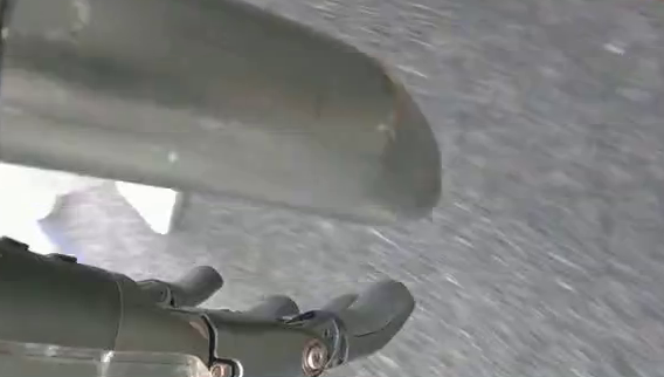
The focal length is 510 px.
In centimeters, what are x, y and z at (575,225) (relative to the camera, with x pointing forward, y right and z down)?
(77.0, 34.7, 5.2)

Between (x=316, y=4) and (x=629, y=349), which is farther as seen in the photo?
(x=316, y=4)

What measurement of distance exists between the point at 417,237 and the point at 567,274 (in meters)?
0.245

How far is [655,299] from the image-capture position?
71.3cm

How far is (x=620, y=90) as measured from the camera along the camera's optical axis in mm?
735

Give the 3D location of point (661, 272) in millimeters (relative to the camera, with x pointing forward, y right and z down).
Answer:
(709, 424, 108)

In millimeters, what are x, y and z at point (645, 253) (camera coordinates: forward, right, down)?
(718, 411, 85)

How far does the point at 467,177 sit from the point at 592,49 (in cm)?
25.9

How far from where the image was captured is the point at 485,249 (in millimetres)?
853

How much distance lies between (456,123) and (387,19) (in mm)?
249

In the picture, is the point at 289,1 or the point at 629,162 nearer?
the point at 629,162

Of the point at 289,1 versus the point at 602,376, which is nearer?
the point at 602,376

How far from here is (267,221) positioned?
1.176 m

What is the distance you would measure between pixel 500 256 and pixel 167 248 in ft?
3.099

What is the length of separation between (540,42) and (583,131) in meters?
0.151

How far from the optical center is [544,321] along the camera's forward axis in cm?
79.7

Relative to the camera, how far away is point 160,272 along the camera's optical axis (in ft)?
4.748

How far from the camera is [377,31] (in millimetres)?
981

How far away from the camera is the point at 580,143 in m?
0.765

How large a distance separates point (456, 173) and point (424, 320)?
26.3 cm

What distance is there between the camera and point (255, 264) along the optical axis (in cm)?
120.0
